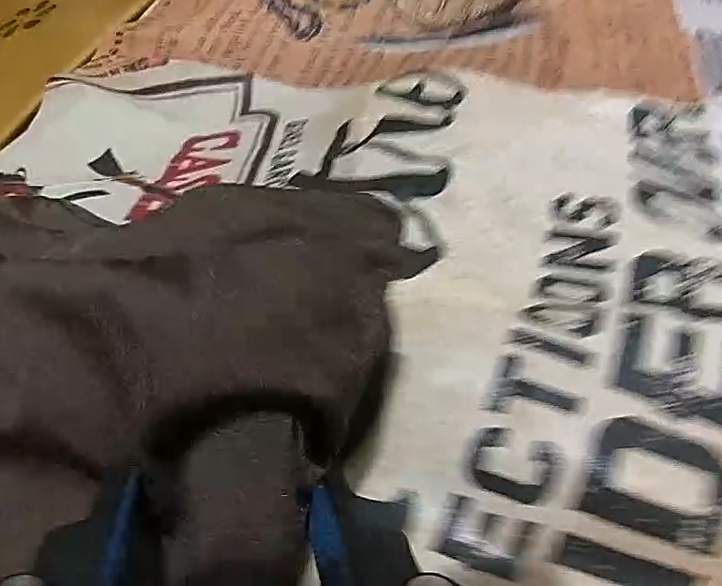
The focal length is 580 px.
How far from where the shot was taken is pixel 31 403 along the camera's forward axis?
134mm

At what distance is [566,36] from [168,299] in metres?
0.28

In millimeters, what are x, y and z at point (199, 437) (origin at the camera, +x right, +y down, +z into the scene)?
(-36, 33, 124)

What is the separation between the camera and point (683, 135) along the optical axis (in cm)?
19.7

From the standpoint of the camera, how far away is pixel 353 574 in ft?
0.27

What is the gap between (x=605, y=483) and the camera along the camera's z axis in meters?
0.12

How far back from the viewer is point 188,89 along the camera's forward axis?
35.4cm

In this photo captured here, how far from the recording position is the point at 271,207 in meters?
0.17

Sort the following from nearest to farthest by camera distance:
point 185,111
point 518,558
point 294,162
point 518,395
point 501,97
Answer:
1. point 518,558
2. point 518,395
3. point 501,97
4. point 294,162
5. point 185,111

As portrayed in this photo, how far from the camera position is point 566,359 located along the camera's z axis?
0.461 feet

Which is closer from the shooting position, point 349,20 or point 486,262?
point 486,262

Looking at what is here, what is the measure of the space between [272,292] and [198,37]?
306 mm

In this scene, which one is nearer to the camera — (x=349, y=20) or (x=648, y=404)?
(x=648, y=404)

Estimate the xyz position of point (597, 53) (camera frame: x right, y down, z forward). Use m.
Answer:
(0.138, -0.132, 0.287)

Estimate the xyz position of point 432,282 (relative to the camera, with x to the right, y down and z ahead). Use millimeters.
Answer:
(21, -3, 166)

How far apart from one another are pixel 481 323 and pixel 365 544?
0.259 ft

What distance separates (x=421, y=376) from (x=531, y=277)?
4.4 centimetres

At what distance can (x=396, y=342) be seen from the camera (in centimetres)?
15.4

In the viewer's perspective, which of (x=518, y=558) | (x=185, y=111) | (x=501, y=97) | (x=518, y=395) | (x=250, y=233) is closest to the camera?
(x=518, y=558)

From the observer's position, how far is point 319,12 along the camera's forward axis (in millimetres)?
382

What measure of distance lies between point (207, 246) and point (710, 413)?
0.459ft

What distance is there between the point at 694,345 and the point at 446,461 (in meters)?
0.07

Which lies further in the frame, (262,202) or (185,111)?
(185,111)
